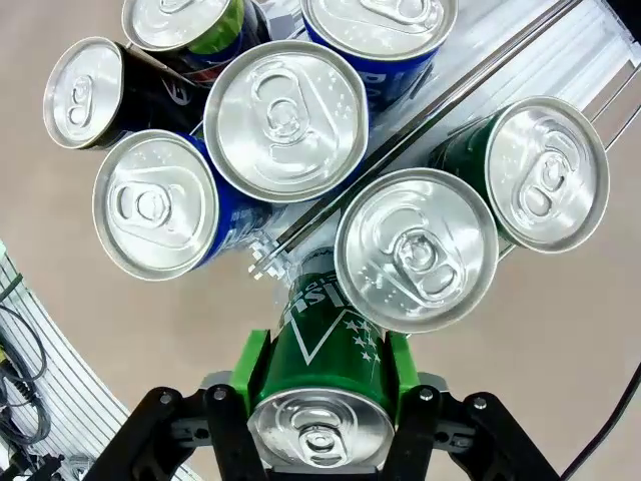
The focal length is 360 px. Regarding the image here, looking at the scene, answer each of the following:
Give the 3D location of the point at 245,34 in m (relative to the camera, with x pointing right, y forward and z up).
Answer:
(-0.033, 0.139, 0.097)

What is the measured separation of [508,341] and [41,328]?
64.3 centimetres

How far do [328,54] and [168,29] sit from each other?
0.234ft

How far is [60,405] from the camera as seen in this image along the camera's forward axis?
0.483 m

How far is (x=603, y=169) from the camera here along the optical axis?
0.304ft

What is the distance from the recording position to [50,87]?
12.2 centimetres

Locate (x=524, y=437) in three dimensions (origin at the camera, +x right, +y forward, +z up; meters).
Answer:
(0.057, 0.080, -0.052)

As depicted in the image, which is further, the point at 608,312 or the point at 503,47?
the point at 608,312

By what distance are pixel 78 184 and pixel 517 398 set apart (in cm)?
42.8

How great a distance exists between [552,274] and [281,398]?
24.2 cm

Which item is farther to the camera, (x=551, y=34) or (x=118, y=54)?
(x=551, y=34)

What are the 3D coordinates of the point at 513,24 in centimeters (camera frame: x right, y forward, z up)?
(14.5, 20.4, 16.9)

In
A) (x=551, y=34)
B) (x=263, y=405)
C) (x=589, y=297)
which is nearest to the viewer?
(x=263, y=405)

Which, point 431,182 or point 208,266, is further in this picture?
point 208,266

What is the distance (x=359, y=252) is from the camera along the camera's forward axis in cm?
10.8

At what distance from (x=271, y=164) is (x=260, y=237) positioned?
148 mm

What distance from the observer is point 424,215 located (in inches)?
4.12

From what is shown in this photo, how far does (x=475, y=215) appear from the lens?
0.342 ft

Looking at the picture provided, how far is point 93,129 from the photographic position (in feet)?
0.410

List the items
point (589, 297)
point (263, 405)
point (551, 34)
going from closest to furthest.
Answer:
point (263, 405), point (551, 34), point (589, 297)

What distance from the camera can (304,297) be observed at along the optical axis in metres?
0.150

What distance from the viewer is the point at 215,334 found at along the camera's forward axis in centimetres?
27.5

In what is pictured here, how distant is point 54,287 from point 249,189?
11.93 inches
